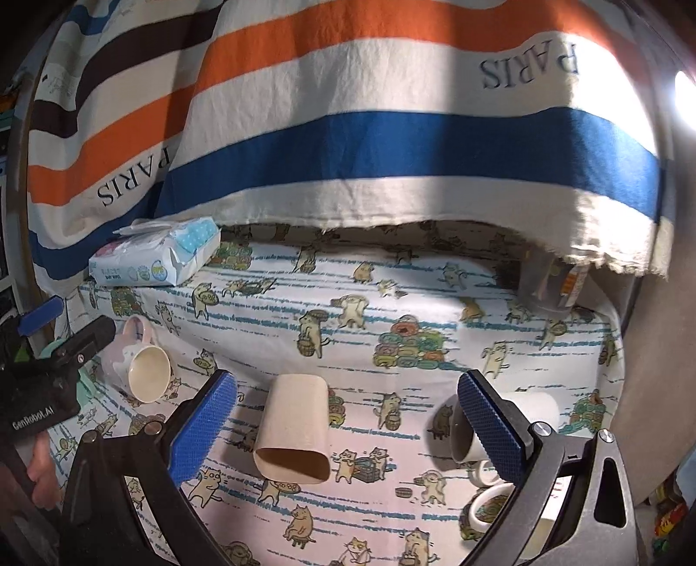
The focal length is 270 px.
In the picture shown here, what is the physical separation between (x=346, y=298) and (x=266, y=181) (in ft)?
0.524

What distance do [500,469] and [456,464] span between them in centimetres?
22.2

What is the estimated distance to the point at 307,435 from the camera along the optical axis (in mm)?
202

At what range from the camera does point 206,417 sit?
7.7 centimetres

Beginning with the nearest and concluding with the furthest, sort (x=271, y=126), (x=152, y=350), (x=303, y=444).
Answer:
1. (x=303, y=444)
2. (x=271, y=126)
3. (x=152, y=350)

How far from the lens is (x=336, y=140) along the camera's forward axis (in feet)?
0.688

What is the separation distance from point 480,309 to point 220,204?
330 mm

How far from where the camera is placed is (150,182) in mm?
283

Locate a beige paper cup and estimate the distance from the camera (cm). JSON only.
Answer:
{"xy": [293, 428], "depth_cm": 20.7}

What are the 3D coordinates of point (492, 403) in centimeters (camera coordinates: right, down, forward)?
(5.1, 3.9, 7.9)

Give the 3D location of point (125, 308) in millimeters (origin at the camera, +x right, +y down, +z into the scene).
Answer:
(-327, 21, 290)

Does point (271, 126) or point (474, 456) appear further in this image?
point (271, 126)

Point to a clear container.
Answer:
[550, 282]

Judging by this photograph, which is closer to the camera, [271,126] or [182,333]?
[271,126]

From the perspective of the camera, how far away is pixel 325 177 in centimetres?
22.9

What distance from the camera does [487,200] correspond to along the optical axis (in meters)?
0.225

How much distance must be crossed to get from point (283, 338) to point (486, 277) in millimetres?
252

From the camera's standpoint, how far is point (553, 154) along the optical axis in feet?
0.452

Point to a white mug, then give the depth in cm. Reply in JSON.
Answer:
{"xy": [539, 411], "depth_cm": 20.3}

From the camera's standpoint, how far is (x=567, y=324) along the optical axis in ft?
0.738
